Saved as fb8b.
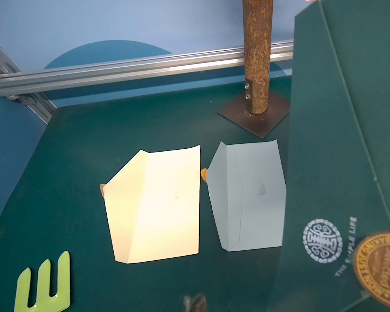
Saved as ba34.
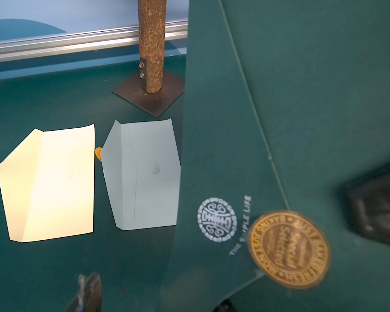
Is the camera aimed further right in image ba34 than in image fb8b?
yes
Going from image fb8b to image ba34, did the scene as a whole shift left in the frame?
yes
